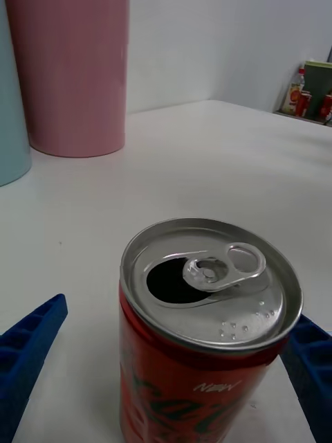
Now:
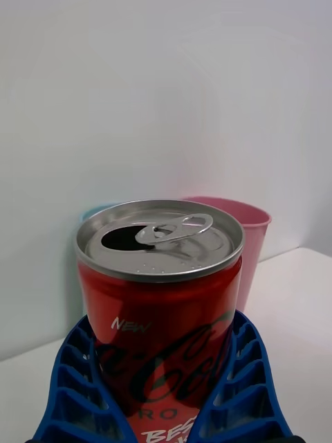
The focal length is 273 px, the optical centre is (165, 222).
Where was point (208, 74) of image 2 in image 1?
out of view
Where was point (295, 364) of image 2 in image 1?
[182, 167]
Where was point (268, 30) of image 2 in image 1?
out of view
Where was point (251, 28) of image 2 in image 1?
out of view
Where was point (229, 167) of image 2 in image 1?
out of view
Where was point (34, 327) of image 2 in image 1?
out of view
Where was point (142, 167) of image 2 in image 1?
out of view
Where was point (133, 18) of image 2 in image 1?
out of view
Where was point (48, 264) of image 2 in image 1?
out of view
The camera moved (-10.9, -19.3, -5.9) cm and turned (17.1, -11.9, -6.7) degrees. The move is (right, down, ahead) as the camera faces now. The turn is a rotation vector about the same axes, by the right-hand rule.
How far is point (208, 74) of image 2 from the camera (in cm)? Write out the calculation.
Match in image 1: out of view, so can't triangulate
Depth by eye ~ 45.5 cm
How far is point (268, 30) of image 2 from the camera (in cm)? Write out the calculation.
Match in image 1: out of view, so can't triangulate
Depth by eye ~ 50.1 cm
